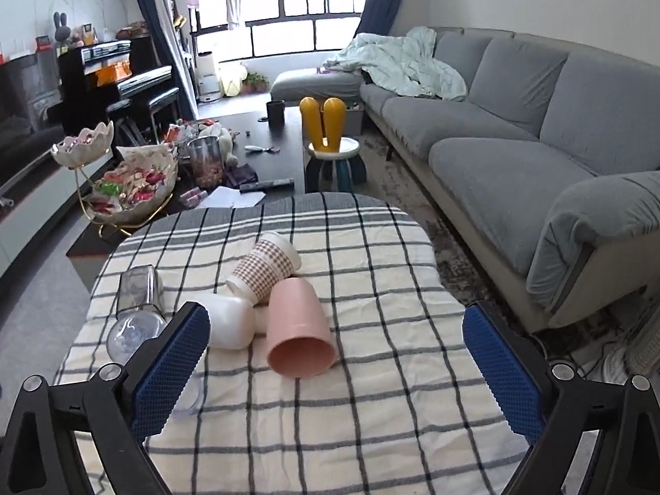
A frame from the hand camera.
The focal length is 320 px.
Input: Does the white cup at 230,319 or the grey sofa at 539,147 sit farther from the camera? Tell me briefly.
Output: The grey sofa, by depth.
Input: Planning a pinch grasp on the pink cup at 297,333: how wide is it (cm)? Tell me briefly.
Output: Roughly 6.6cm.
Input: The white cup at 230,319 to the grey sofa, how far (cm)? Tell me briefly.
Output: I get 128.9cm.
